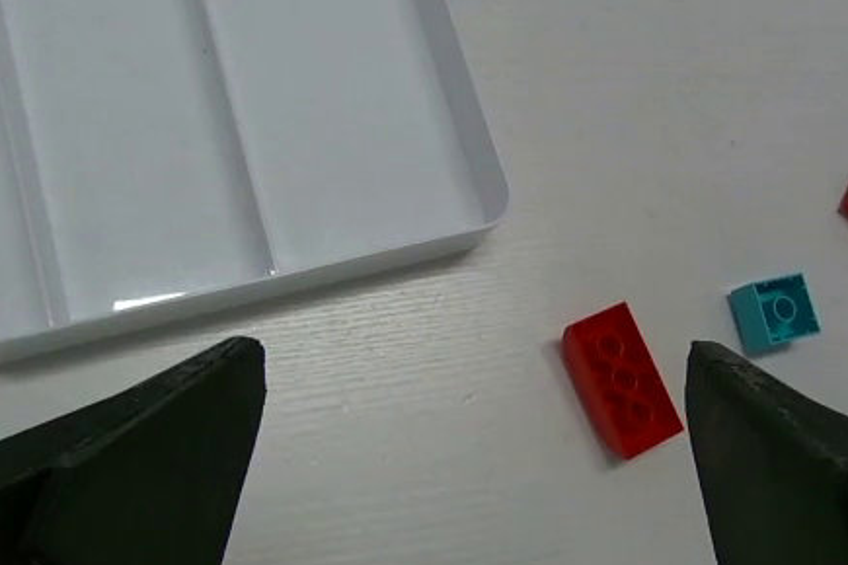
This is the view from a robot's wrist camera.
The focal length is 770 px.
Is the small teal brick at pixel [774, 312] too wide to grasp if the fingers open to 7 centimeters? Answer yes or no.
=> No.
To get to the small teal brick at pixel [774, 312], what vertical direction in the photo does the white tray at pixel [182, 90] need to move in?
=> Down.
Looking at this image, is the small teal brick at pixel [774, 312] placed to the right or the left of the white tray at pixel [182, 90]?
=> Right.
